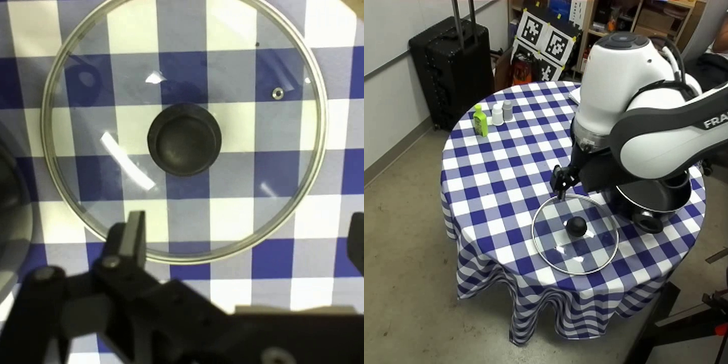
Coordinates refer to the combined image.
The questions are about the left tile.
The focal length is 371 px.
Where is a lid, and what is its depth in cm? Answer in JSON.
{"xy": [185, 139], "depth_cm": 27.2}
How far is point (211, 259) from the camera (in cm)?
35.4
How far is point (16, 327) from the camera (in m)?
0.088
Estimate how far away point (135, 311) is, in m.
0.095
